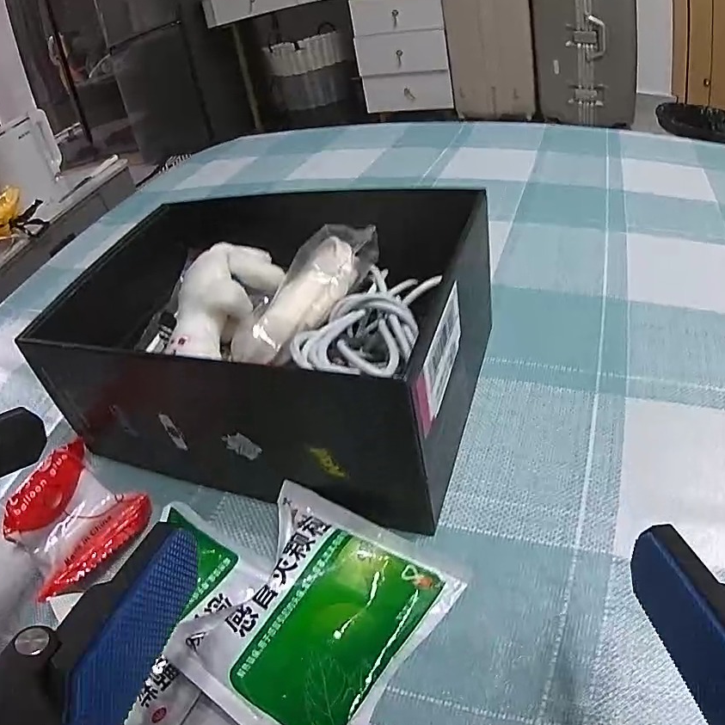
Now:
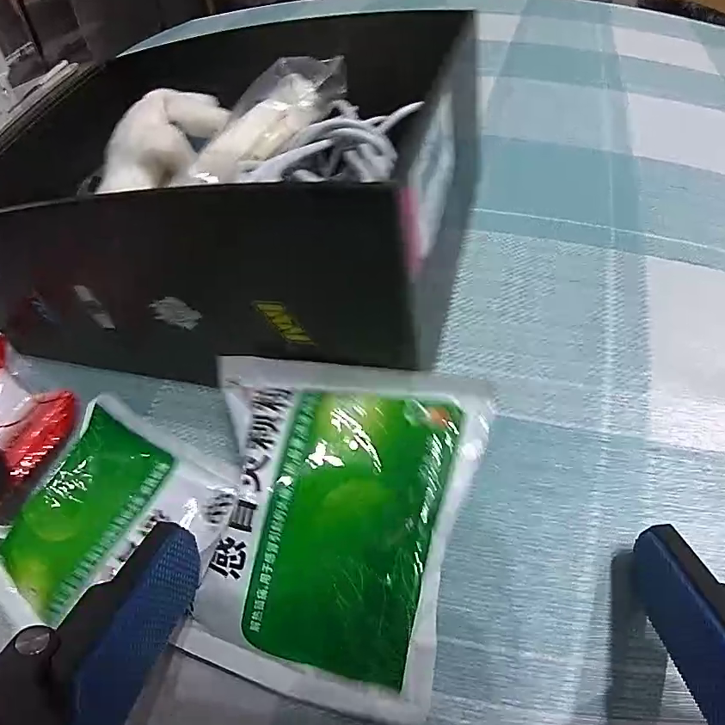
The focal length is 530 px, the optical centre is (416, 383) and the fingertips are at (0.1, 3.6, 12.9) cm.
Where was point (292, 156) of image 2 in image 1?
[335, 327]
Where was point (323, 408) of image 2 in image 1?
[347, 547]
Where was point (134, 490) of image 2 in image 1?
[204, 577]
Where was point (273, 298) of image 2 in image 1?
[319, 445]
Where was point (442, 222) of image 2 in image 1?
[451, 384]
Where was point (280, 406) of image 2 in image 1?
[317, 533]
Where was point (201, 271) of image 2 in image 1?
[262, 419]
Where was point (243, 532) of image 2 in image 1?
[260, 608]
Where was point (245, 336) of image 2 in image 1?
[296, 468]
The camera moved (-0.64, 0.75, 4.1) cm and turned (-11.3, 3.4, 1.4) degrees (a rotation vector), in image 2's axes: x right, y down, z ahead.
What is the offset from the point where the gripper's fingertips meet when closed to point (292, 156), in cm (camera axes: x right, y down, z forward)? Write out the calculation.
Match in image 1: (335, 327)
Lens distortion: too large to triangulate
Depth by eye ≈ 12.8 cm
Right of the camera ≈ -3.3 cm
Down from the camera ≈ -6.0 cm
From the fingertips = (right, down, depth) - fingertips = (-3.3, -6.0, 12.8) - (0.1, 3.6, 12.9) = (-3.4, -9.6, -0.1) cm
If I closed now, would that point be between the fingertips? no
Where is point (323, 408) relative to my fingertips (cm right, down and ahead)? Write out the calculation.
Match in image 1: (347, 547)
Lens distortion: too large to triangulate
Depth by eye ≈ 12.6 cm
Right of the camera = (x - centre x) * depth / focal length = (323 - 416) * 12.6 / 530 = -2.2 cm
Down from the camera = (y - centre y) * depth / focal length = (408 - 383) * 12.6 / 530 = 0.6 cm
From the fingertips = (right, down, depth) - fingertips = (-2.2, 0.6, 12.6) - (0.1, 3.6, 12.9) = (-2.3, -3.0, -0.3) cm
If I closed now, would that point be between the fingertips? no
